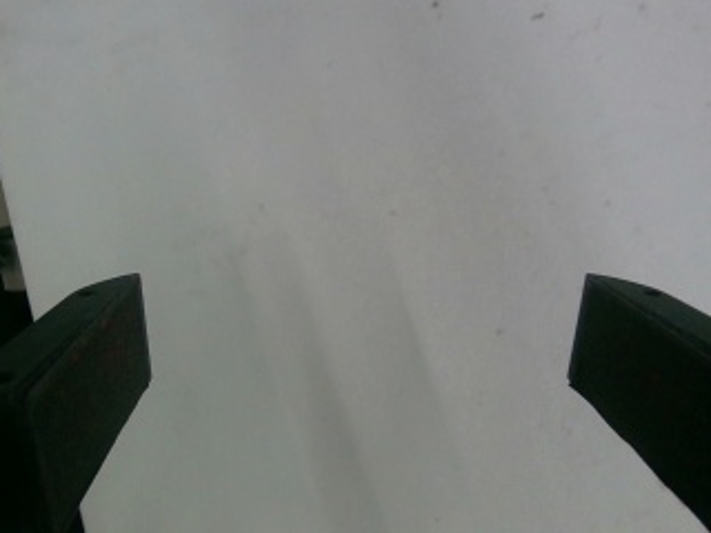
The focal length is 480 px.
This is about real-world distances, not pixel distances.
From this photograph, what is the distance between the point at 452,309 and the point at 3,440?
0.149 meters

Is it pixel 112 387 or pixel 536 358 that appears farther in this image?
pixel 536 358

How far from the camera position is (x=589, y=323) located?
3.79 inches

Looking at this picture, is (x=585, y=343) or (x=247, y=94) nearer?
(x=585, y=343)

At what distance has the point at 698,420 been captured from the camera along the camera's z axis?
0.240ft

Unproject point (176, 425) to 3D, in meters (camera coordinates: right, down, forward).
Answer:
(-0.065, 0.058, 0.171)

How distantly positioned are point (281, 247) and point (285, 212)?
0.014 meters

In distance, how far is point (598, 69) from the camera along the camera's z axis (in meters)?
0.199

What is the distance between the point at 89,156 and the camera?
182 mm

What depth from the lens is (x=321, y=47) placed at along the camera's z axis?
0.635 ft

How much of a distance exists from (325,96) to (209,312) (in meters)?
0.096

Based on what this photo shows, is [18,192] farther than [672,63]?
No

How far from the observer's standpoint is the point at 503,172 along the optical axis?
0.626 feet

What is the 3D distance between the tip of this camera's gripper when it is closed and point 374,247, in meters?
0.073

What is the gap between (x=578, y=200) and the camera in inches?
7.51

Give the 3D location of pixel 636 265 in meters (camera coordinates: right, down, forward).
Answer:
(0.104, 0.000, 0.188)

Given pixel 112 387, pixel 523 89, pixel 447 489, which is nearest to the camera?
pixel 112 387

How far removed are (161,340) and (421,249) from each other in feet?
0.338

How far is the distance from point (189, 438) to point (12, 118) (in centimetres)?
14.5

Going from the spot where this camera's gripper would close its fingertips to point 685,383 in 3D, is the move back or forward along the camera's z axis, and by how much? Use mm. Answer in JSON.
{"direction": "back", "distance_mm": 38}

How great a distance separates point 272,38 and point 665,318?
0.565ft

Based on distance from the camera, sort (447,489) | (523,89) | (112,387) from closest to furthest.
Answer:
(112,387), (447,489), (523,89)

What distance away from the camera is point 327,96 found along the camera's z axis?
19.1cm

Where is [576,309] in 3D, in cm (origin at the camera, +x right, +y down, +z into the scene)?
(8.1, 1.6, 18.4)

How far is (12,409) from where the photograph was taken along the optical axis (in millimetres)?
54

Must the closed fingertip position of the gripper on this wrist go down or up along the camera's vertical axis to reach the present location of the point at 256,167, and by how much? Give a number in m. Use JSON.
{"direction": "up", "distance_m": 0.045}

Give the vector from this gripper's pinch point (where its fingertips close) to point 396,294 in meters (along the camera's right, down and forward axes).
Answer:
(0.016, 0.004, 0.069)
